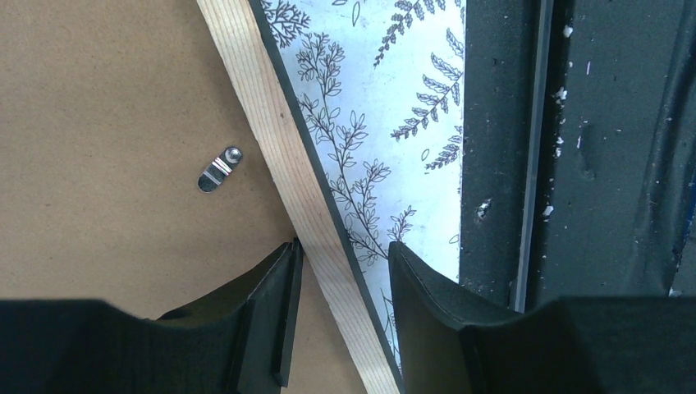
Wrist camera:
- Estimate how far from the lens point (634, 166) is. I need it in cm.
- I'd say 14.6 centimeters.
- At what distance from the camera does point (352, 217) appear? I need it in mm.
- That's 157 millimeters.
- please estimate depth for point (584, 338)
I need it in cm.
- Roughly 3.1 centimeters.
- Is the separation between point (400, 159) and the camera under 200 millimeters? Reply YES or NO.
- YES
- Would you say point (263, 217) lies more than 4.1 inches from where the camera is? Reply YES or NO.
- YES
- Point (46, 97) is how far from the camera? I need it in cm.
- 12.7 centimeters, roughly.
